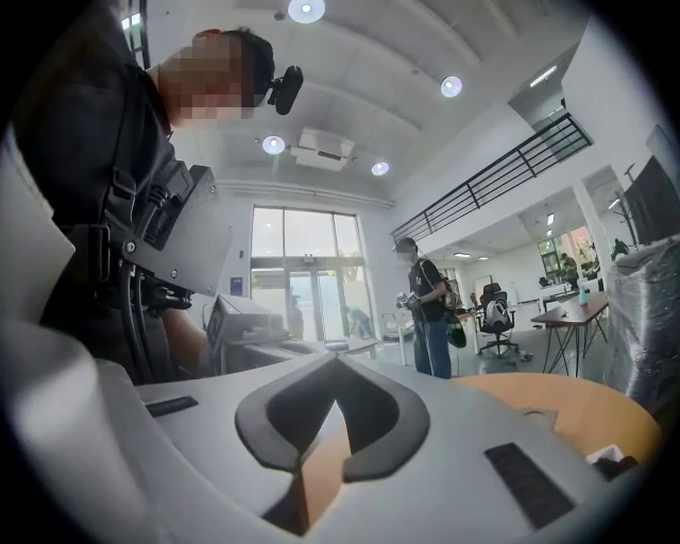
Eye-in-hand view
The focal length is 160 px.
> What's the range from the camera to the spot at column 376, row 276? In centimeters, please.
654
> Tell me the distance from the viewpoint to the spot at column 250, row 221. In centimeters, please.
513
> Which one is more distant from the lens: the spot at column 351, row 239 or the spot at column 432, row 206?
spot at column 351, row 239
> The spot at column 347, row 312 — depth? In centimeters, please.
621
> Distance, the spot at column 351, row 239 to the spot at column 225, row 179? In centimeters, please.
552
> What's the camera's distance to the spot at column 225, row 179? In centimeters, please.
456
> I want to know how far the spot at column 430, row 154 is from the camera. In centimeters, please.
491
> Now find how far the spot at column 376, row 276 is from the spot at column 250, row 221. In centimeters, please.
530
